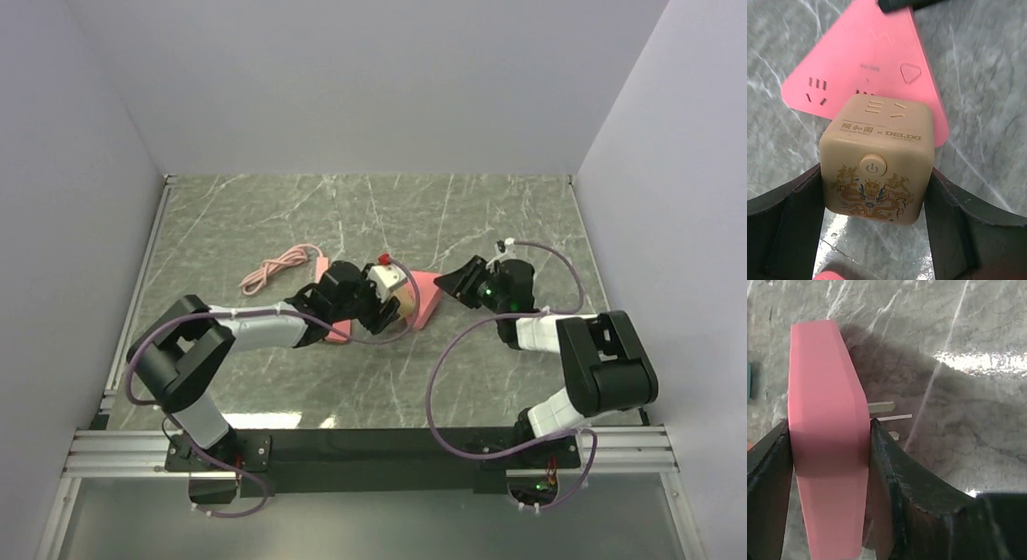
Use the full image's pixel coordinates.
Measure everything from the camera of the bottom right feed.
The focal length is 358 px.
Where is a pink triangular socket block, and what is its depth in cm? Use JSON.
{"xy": [823, 389], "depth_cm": 14.8}
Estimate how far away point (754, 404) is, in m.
0.357
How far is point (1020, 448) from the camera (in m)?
0.154
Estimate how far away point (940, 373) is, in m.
0.187
